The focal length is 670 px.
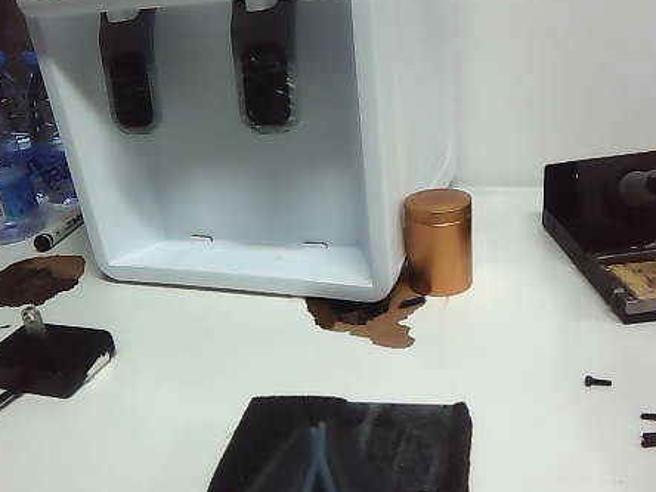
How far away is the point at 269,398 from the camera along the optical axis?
0.323 metres

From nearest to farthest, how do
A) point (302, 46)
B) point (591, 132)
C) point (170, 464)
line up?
point (170, 464) → point (302, 46) → point (591, 132)

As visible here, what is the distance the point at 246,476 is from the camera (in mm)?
283

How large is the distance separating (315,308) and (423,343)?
88mm

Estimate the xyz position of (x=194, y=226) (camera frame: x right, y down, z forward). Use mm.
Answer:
(-109, -16, 542)

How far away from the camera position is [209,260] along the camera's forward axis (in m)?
0.515

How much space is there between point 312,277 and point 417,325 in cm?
8.2

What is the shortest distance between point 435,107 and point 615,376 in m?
0.270

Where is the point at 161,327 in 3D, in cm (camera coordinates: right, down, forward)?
(-11.8, 5.8, 47.1)

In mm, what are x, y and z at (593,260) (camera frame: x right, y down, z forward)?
(182, 10, 470)

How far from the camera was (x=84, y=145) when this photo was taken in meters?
0.500

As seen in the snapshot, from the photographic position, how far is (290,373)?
16.05 inches

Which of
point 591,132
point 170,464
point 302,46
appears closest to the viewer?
point 170,464

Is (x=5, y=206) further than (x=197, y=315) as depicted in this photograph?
Yes

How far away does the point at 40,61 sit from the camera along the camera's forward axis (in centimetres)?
47.1

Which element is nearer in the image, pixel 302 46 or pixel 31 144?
pixel 302 46

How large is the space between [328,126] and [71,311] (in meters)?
0.241

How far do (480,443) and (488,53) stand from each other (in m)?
0.412

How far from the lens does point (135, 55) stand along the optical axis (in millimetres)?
452

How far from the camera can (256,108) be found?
1.394 feet

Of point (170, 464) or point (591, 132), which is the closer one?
point (170, 464)

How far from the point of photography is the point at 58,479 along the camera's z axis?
1.129ft

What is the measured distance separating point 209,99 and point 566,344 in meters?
0.290
